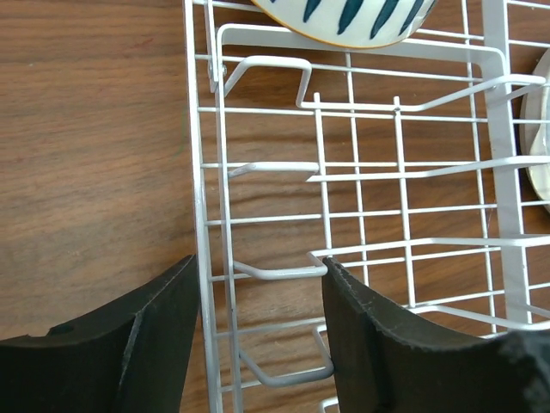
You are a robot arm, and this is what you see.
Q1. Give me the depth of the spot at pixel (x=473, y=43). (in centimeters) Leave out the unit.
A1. 25.8

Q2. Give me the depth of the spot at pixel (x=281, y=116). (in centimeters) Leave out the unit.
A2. 21.4

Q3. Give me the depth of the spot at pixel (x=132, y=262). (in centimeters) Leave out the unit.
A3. 18.6

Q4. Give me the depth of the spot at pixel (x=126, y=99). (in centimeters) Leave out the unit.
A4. 18.9

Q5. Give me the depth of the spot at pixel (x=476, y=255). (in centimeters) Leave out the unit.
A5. 25.3

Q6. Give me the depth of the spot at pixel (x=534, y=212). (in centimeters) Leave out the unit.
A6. 27.2

